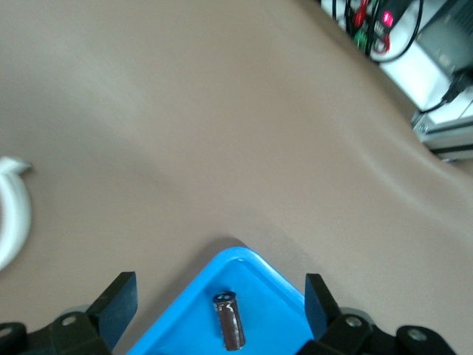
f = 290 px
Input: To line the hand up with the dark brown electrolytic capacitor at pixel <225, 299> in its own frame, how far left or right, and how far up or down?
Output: left by 0.5 centimeters, then down by 9.0 centimeters
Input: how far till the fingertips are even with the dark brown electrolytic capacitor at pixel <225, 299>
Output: 15.9 centimeters
